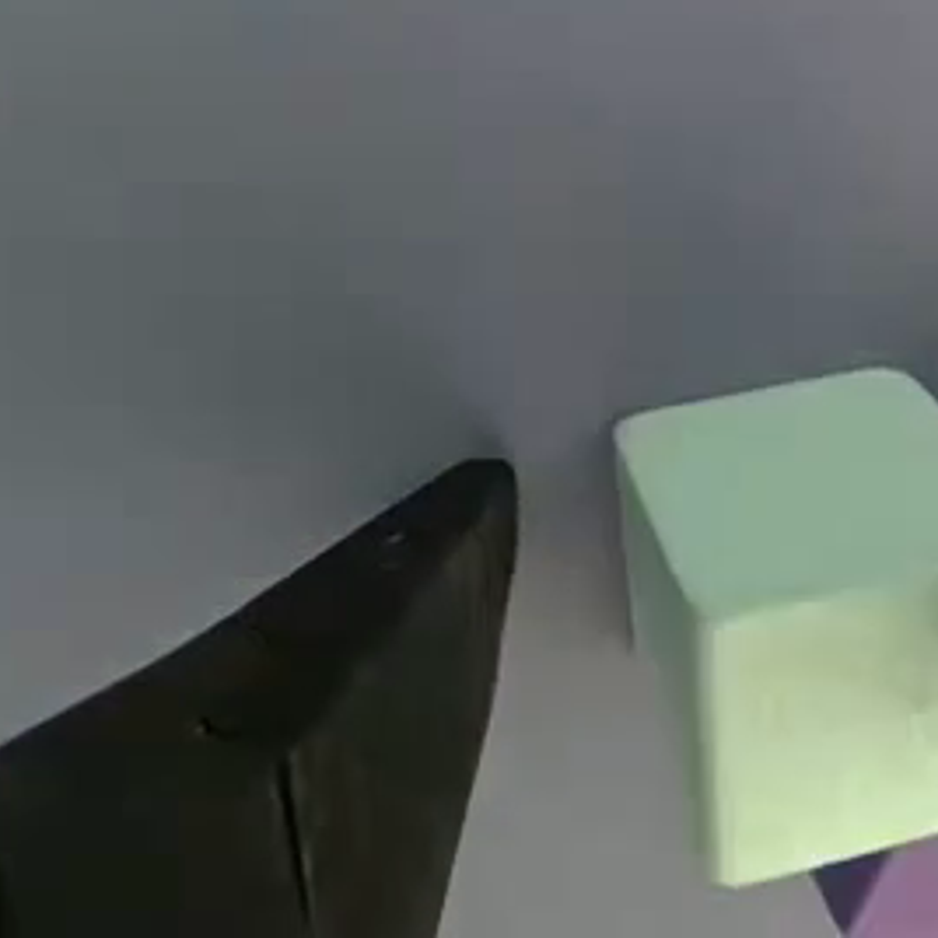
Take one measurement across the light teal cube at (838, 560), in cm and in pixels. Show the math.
True span ≈ 4.2 cm
Edge pixels: (802, 379), (896, 846)
Apparent span = √((896 - 802)² + (846 - 379)²) = 476 px
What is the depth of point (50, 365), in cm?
9.3
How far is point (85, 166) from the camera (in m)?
0.087
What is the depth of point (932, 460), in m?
0.098
